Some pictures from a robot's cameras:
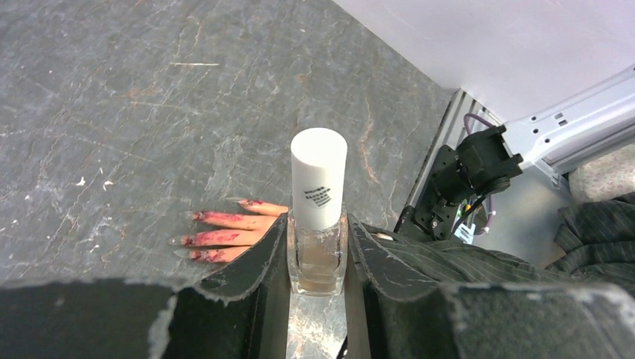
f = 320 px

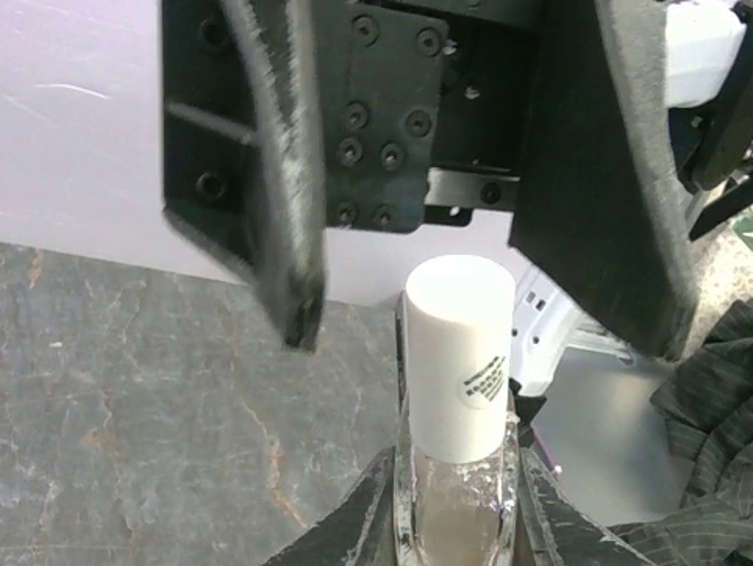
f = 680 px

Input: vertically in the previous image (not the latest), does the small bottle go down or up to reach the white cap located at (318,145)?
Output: up
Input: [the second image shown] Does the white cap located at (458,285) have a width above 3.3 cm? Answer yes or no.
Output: no
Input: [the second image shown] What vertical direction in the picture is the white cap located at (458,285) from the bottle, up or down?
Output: up
